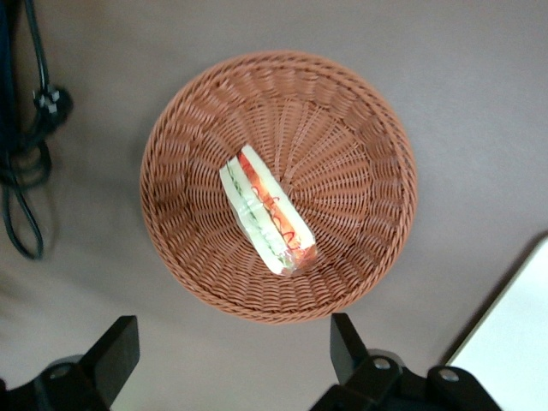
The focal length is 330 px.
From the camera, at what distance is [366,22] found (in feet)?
1.16

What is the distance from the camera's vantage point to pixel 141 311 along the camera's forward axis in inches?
18.15

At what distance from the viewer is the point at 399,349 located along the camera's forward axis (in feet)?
1.47

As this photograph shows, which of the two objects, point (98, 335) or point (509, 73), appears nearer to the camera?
point (509, 73)

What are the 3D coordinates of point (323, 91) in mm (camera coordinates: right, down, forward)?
(48, -122, 341)

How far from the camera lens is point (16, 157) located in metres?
0.41

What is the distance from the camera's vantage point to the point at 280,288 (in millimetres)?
408

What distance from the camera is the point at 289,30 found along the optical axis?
1.182 ft

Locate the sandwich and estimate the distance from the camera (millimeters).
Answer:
(265, 209), 320 millimeters

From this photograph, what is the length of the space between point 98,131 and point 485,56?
1.468ft

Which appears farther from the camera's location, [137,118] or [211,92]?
[137,118]

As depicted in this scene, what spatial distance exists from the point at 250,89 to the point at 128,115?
15.6cm

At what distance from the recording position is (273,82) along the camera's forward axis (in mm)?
345

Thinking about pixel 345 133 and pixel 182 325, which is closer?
pixel 345 133

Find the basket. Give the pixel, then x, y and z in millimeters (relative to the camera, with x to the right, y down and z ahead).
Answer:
(360, 136), at (92, -81, 366)

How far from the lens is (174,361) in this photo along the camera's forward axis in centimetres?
47.9

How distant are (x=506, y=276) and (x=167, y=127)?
438 millimetres

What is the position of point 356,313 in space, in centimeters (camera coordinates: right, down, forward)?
(10.6, 13.7, 43.8)

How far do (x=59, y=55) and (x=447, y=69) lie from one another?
1.441 ft
